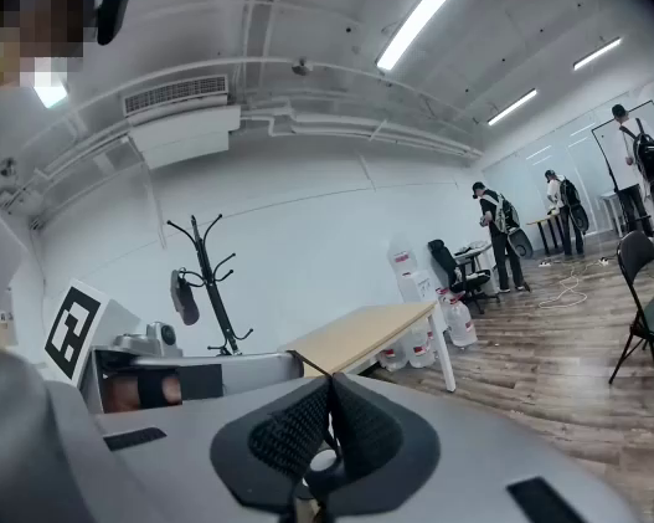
Question: Give a pixel on a coat rack, and its distance along the optical axis in m. Write "unknown" for anything that's not in the picture.
Answer: [214, 272], 1.0 m

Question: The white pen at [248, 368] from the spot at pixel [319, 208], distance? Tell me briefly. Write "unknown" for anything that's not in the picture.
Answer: unknown

